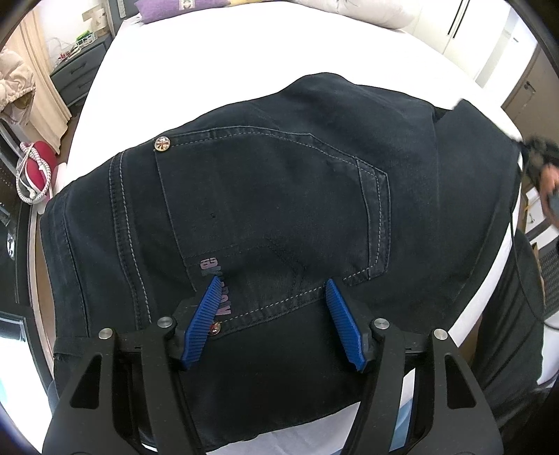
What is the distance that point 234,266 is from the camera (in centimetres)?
12.0

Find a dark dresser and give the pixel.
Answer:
(77,70)

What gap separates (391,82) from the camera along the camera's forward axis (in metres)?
0.39

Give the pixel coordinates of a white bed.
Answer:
[216, 65]

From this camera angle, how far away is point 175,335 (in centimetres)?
6.9

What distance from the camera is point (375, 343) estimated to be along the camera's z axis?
0.07 metres

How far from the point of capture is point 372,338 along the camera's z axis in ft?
0.23

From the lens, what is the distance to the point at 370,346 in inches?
2.61
